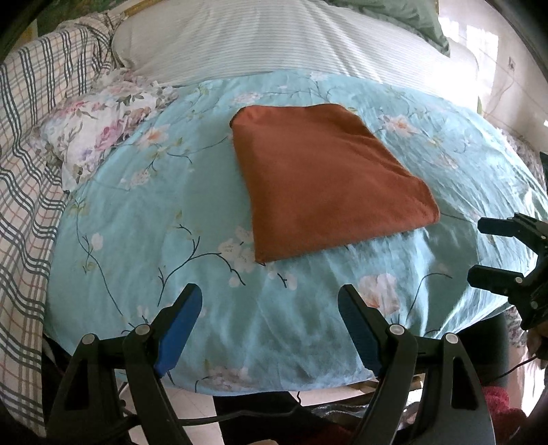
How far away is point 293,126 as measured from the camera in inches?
11.94

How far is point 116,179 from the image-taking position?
0.315 m

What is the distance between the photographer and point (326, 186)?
0.728 ft

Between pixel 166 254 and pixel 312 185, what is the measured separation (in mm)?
178

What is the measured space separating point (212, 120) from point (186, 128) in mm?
59

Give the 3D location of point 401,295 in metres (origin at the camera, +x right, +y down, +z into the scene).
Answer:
(0.131, 0.065, 0.176)

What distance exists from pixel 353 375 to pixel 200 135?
440mm

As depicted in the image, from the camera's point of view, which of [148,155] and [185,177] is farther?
[148,155]

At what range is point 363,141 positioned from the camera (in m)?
0.272

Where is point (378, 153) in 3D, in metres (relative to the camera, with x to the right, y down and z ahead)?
(0.152, -0.109, 0.257)

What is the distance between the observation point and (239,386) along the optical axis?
0.157 m

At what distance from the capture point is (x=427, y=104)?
0.440 metres

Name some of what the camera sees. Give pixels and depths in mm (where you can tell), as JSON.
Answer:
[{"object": "white striped duvet", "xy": [291, 38]}, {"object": "floral pillow", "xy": [103, 127], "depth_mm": 333}, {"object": "rust-orange garment", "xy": [329, 181], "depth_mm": 225}, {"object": "plaid blanket", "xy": [24, 147]}, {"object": "light blue floral sheet", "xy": [171, 212], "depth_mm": 249}]

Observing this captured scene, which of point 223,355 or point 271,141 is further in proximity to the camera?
point 271,141

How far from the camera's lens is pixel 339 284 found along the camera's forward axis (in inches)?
7.33

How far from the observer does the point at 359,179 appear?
0.743 ft

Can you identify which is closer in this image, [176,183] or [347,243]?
[347,243]

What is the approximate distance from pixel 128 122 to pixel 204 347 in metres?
0.527
